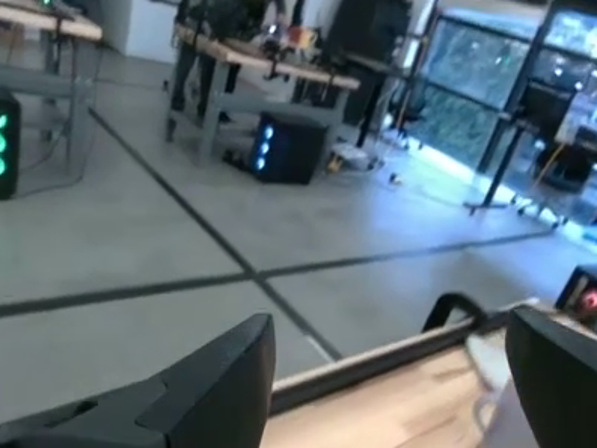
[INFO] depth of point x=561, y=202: 4.46 metres
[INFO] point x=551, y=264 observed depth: 3.68 metres
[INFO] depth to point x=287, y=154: 3.50 metres
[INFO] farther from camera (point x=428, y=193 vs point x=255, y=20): point x=428, y=193
